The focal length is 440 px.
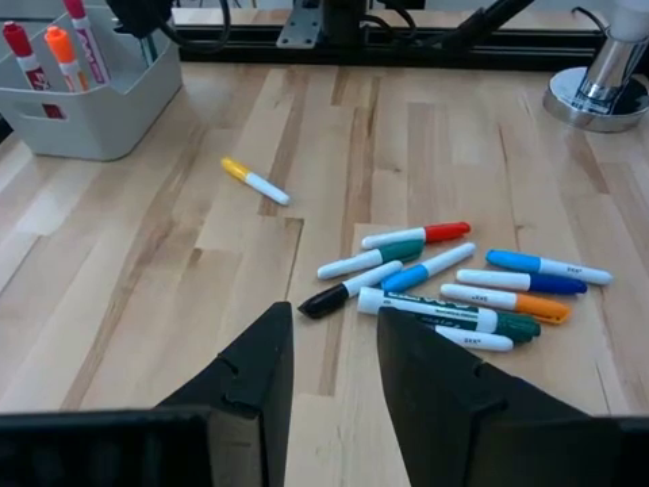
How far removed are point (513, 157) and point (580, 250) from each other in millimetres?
121

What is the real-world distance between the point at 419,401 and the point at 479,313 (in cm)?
23.7

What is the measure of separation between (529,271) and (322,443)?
0.650ft

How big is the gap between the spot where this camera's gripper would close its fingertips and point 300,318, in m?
0.211

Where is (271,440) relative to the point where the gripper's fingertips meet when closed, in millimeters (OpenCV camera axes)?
(-13, 13, -37)

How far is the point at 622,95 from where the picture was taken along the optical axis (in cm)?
46.8

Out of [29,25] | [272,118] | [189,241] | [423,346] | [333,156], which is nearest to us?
[423,346]

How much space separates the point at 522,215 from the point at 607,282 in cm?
8.4

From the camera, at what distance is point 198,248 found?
0.362 metres

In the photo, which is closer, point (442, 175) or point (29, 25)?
point (442, 175)

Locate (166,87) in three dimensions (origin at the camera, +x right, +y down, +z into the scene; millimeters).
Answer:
(-185, -183, 503)

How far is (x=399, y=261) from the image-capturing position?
1.140 ft

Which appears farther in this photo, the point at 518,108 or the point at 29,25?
the point at 29,25

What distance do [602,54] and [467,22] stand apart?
15.0 centimetres

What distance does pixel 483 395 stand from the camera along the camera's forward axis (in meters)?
0.065

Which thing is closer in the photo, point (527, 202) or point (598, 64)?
point (527, 202)

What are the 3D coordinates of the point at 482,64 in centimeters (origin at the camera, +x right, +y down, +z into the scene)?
(19.1, -21.8, 54.4)

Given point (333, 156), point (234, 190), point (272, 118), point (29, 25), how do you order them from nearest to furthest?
point (234, 190) < point (333, 156) < point (272, 118) < point (29, 25)

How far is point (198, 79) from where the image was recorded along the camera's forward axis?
55.3 centimetres

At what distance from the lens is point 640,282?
1.100ft

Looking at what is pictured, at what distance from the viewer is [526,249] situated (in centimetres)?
35.8

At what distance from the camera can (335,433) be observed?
0.263m

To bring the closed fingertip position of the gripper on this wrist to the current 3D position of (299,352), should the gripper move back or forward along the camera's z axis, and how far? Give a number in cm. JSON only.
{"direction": "forward", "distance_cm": 18.9}

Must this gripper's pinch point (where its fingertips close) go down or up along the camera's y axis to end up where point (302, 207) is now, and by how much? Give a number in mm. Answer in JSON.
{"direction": "up", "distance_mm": 52}

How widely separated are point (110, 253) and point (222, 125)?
198 mm

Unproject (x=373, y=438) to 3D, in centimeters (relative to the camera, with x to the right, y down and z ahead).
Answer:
(2.9, 11.6, 26.0)

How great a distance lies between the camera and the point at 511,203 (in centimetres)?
39.4
